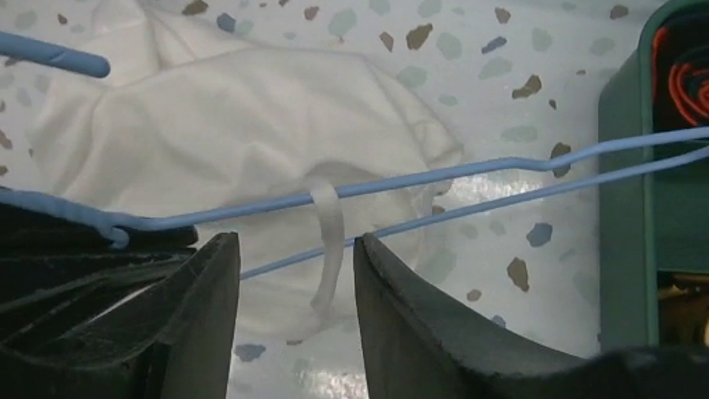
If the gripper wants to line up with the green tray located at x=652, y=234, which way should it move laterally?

Right

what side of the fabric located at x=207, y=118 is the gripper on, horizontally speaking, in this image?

Right

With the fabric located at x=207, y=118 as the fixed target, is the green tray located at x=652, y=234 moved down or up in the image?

Up

